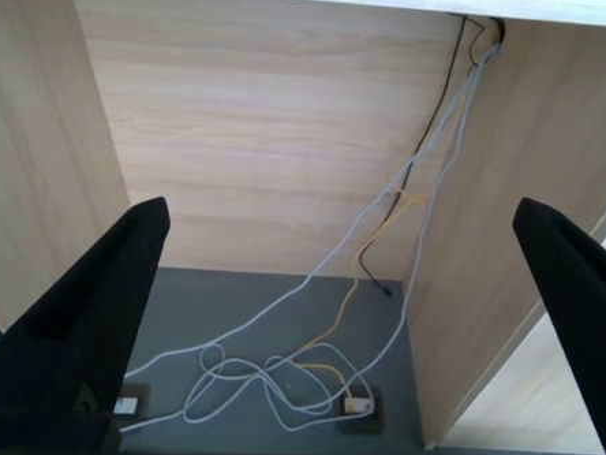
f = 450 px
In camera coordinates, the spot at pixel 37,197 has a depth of 73 cm.
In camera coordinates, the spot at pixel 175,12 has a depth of 79 cm.
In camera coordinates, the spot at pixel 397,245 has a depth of 116 cm.
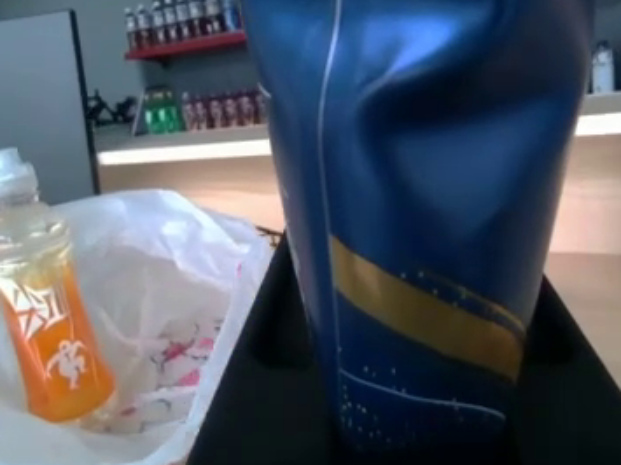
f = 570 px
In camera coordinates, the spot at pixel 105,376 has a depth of 49 cm.
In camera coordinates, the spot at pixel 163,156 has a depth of 70 cm.
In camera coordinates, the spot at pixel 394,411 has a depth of 7 cm.
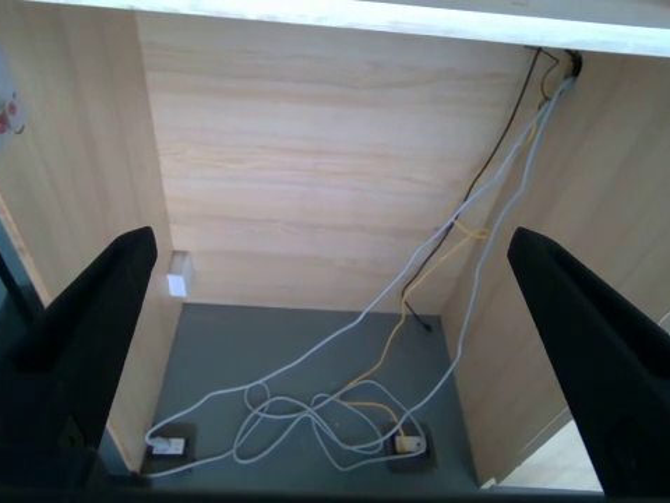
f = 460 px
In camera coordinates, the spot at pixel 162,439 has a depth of 97 cm.
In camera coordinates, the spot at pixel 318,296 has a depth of 121 cm.
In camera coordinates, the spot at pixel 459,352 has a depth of 116 cm.
